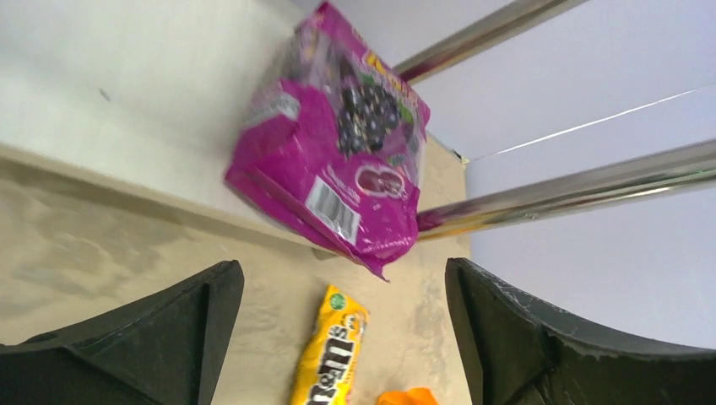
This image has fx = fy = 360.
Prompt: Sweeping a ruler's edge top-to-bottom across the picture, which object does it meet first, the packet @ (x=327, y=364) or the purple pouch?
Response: The purple pouch

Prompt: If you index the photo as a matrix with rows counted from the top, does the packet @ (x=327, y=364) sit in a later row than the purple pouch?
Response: Yes

